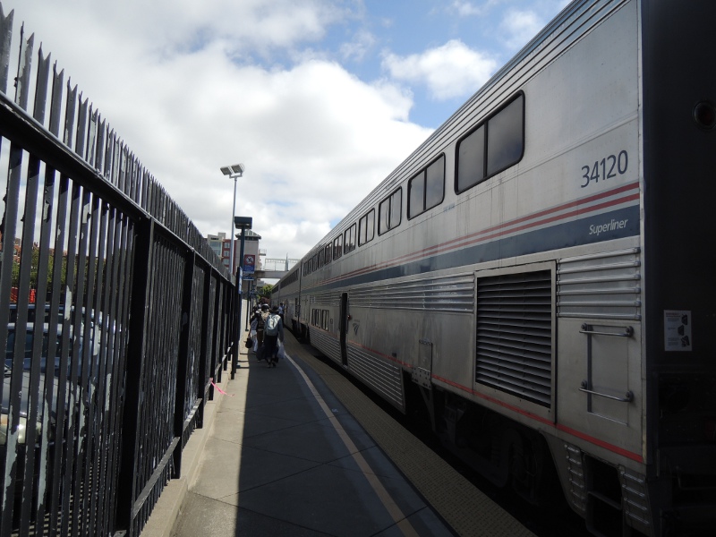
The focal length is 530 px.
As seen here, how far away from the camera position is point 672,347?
299 centimetres

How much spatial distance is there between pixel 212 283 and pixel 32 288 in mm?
5905

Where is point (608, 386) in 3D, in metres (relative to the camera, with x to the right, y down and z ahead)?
(1.49, 0.70, 3.18)

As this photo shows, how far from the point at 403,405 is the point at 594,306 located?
4388 mm

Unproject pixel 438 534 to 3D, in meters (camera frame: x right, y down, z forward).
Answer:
(0.60, 2.00, 3.99)

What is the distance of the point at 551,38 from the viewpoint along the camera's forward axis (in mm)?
4137

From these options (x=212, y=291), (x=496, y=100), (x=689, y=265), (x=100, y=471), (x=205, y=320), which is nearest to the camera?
(x=100, y=471)

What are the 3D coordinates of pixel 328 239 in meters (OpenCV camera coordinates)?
(-0.82, -0.82, 14.94)

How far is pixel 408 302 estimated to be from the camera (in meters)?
7.12

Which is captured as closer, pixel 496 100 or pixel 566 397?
pixel 566 397

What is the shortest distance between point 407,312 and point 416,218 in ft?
4.13

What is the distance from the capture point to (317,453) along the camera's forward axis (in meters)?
5.88

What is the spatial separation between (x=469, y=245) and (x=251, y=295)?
31841 millimetres

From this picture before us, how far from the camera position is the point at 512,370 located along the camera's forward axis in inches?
168

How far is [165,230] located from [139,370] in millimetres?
977

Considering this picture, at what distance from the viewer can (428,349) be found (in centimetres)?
620

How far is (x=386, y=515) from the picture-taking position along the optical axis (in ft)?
14.2

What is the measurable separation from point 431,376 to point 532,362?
6.97 ft

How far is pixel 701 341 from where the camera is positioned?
3.11m

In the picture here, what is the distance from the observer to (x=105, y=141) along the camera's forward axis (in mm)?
2271

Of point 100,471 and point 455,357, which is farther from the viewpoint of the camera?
point 455,357

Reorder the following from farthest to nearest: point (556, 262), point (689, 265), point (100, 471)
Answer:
point (556, 262)
point (689, 265)
point (100, 471)

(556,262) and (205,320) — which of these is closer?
(556,262)
